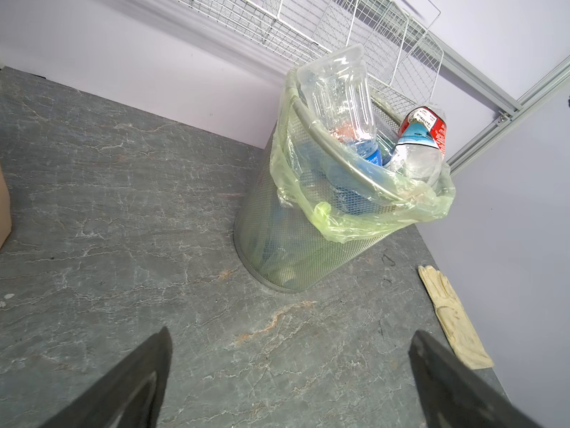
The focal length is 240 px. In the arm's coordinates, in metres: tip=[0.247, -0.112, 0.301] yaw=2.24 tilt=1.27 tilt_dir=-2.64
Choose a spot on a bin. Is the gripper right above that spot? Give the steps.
Bin: at (307, 241)
Where the gripper would land: (166, 423)
Offset right in the picture ≈ 0.106 m
Offset up in the picture ≈ 0.169 m
Picture right, in the arm's axes = (cos(yaw), sin(yaw)) = (cos(2.24), sin(2.24)) = (-0.620, 0.784)
Picture up, in the arm's axes = (-sin(yaw), cos(yaw)) = (-0.784, -0.620)
Move = offset right × picture right + offset up × picture up = 0.106 × (-0.620, 0.784) + 0.169 × (-0.784, -0.620) = (-0.198, -0.022) m
Target = tip + move = (0.247, -0.112) + (-0.198, -0.022) = (0.049, -0.134) m
Distance to move = √((-0.198)² + (-0.022)²) = 0.199 m
Lined up (within 0.02 m)? 0.199 ≥ 0.02, so no
